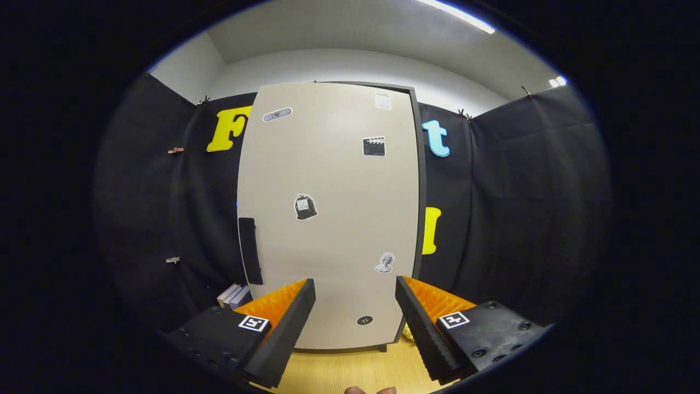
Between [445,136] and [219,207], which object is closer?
[219,207]

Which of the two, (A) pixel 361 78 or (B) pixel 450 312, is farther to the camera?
(A) pixel 361 78

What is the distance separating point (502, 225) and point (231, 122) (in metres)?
1.606

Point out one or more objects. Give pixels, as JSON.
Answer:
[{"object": "ceiling light strip", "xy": [459, 16]}, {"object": "wooden floor", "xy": [350, 370]}]

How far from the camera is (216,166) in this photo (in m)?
0.654

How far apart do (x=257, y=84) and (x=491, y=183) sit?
1635 mm

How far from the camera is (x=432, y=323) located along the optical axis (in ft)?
0.233

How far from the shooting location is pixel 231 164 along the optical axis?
67.1 centimetres

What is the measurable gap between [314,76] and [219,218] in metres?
1.080

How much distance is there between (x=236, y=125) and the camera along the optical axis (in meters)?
0.667

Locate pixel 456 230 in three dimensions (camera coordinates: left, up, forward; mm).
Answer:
(-641, -185, 978)

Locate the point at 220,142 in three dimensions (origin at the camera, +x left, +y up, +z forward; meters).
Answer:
(0.657, 0.351, 0.654)

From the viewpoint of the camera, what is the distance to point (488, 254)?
0.842 meters

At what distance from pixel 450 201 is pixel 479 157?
0.426 meters

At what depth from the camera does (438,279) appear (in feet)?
3.184

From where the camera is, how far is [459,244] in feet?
3.232

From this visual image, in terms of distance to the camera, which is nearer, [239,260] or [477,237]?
[239,260]

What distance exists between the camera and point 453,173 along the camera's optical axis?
97.2 cm
